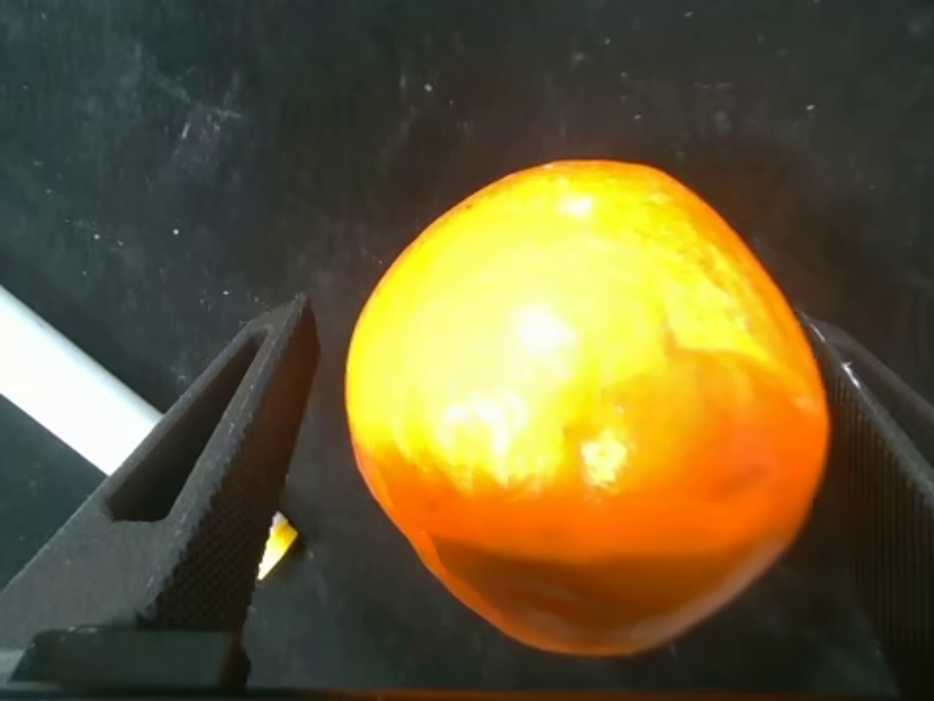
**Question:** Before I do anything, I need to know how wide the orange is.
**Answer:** I'd say 60mm.

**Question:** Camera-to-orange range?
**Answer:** Roughly 71mm from the viewpoint.

